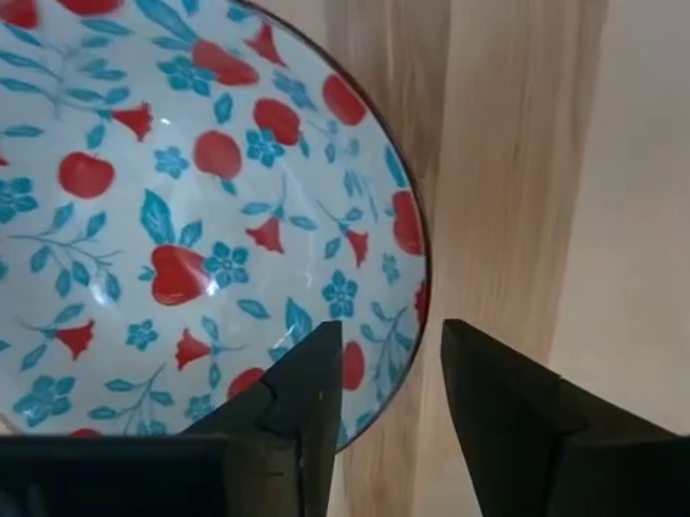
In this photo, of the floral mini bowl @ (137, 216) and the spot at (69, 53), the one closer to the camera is the spot at (69, 53).
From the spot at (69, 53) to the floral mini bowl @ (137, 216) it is 5.2 centimetres.
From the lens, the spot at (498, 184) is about 14.3 centimetres away.
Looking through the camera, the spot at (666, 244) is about 14.4 centimetres away.
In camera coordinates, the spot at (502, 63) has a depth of 13.3 centimetres.
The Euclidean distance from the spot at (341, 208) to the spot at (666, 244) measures 10.4 centimetres.
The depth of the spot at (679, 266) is 14.6 centimetres.
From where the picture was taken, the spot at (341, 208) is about 13.0 centimetres away.
